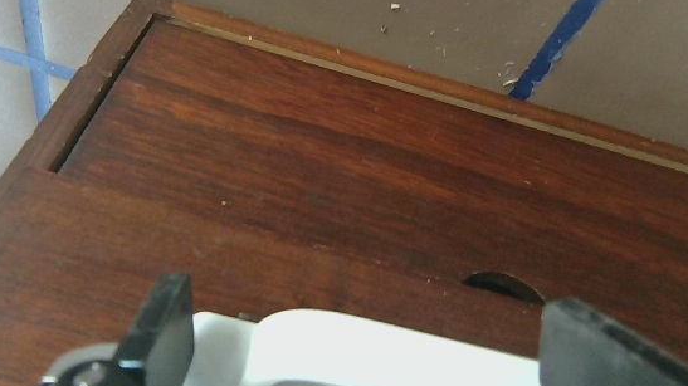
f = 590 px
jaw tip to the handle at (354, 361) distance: 30 mm.
